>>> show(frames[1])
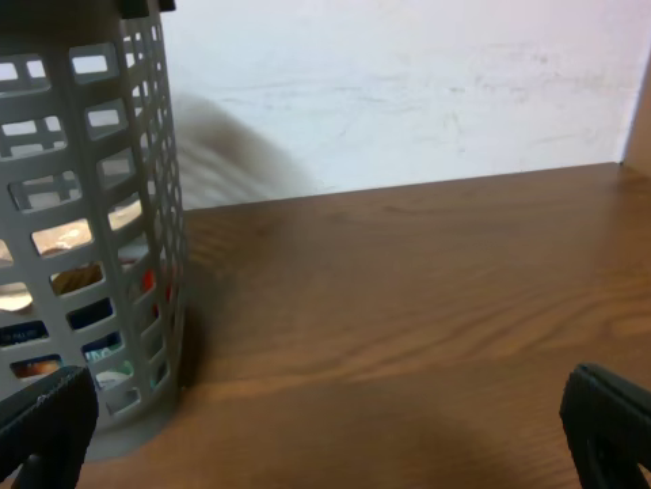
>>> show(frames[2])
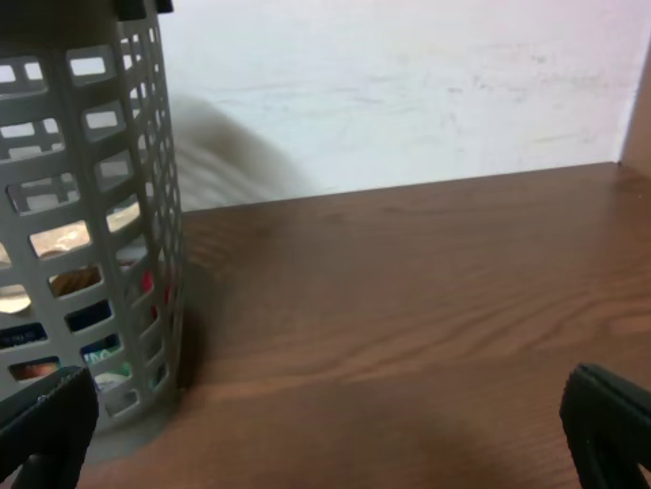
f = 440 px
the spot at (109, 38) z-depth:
184 mm
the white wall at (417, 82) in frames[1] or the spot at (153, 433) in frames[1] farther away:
The white wall at (417, 82) in frames[1]
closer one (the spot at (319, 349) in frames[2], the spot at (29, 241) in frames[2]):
The spot at (29, 241) in frames[2]
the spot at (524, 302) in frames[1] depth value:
396 mm
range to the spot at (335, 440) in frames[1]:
287 mm
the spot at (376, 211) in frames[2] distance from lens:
582 mm
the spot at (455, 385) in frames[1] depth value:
320 mm
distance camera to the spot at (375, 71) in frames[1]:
566 mm
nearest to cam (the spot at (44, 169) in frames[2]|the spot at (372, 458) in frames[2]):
The spot at (44, 169) in frames[2]
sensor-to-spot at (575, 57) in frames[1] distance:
588 mm
